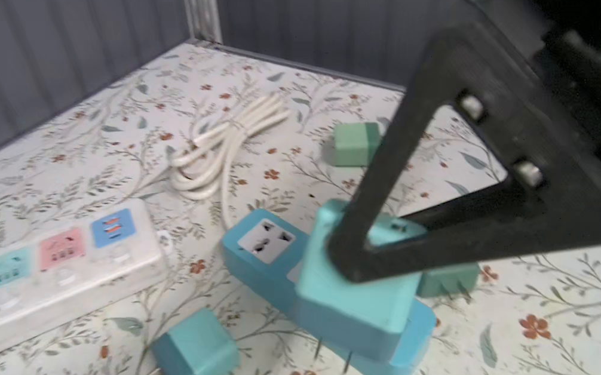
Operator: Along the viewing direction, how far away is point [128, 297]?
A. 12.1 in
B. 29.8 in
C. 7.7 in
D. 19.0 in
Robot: A
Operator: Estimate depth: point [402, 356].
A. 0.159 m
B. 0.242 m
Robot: B
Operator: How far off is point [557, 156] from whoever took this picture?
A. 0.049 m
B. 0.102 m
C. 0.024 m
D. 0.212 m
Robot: B
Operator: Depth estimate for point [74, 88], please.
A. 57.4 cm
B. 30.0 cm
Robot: A
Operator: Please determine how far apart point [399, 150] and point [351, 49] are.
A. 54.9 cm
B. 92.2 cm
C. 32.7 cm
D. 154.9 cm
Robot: A
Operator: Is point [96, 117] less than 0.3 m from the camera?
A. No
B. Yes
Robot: A
